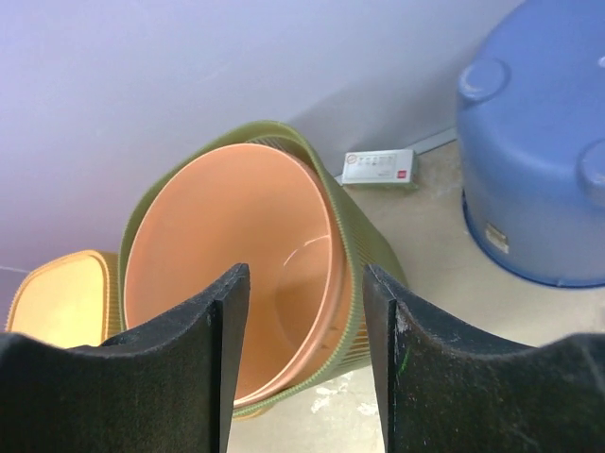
So how far away from us is point (73,201) in this picture? Use mm. No need to be exact. Answer: 609
What's the depth to point (298,423)? Use mm. No need to be exact. Answer: 562
How far is point (269,410) from me, looking through this camera? Use mm. No need to be exact. Answer: 590
What's the z-distance of point (26,92) from the camera? Use mm. No need to be exact. Answer: 411
